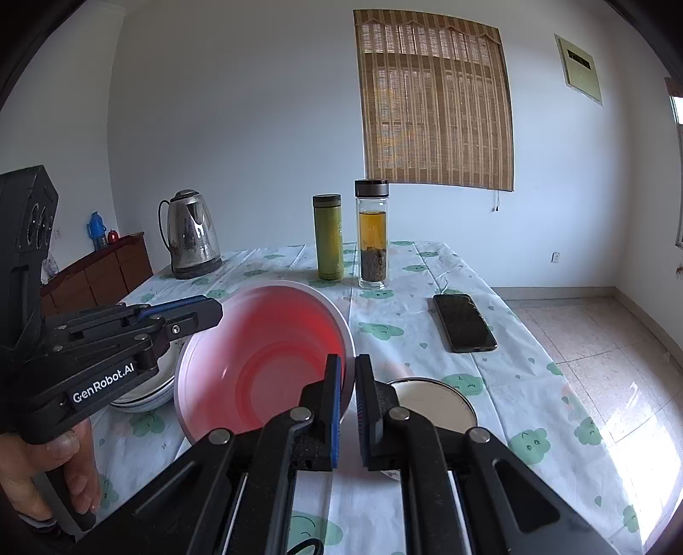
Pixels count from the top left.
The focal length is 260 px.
Along the viewing direction, how far away is the point at (194, 396), in centimetres? Round it. Just the number.
Answer: 13
At which pixel can you see a black phone, and how far away, in centimetres?
Answer: (465, 322), 40 cm
